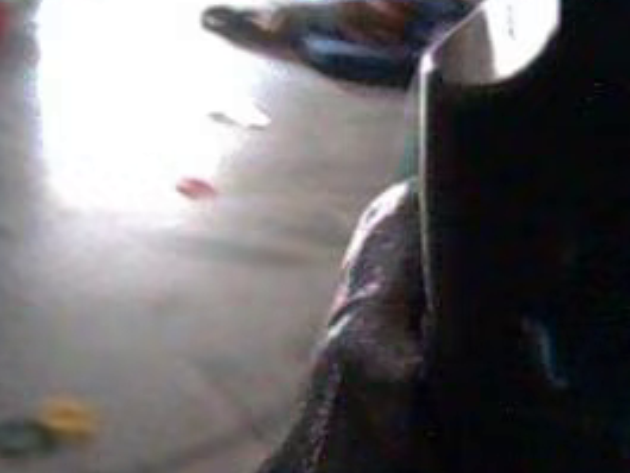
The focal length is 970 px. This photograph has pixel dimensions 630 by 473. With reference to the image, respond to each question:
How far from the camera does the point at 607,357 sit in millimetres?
59

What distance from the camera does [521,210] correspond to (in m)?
0.06

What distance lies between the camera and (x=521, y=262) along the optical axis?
59mm

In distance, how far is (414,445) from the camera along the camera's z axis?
0.215ft

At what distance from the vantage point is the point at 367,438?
0.216ft

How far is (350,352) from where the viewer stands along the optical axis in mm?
73

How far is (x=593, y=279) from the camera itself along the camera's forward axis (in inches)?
2.27

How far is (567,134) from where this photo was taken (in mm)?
56

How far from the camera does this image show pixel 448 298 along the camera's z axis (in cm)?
6.4
